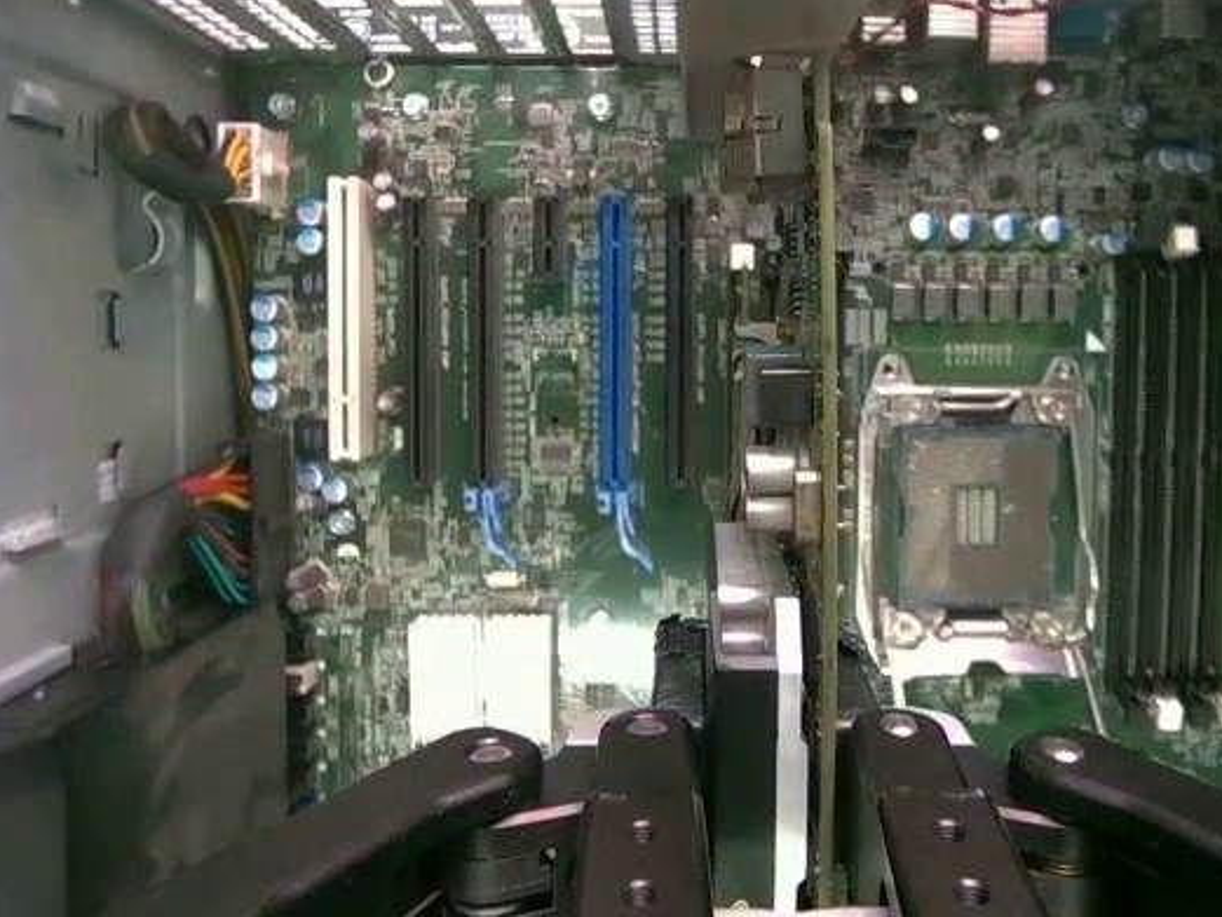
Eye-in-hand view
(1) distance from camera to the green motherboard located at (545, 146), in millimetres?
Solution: Roughly 290 millimetres
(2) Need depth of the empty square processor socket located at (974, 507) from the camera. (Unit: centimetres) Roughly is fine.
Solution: Roughly 30 centimetres
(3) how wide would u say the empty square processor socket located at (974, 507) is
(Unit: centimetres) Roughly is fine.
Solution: Roughly 8 centimetres
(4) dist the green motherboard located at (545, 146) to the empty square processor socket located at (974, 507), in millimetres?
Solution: Roughly 178 millimetres
